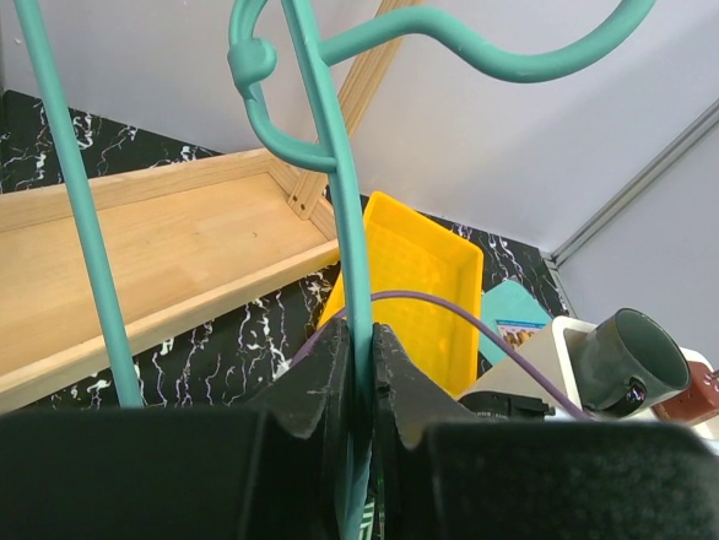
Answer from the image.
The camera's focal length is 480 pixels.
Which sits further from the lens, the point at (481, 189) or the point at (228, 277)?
Of the point at (228, 277) and the point at (481, 189), the one farther from the camera is the point at (481, 189).
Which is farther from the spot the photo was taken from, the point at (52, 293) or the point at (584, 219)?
Of the point at (52, 293) and the point at (584, 219), the one with the larger depth is the point at (584, 219).
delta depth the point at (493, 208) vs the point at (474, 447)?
Depth-wise, the point at (493, 208) exceeds the point at (474, 447) by 1026 mm.
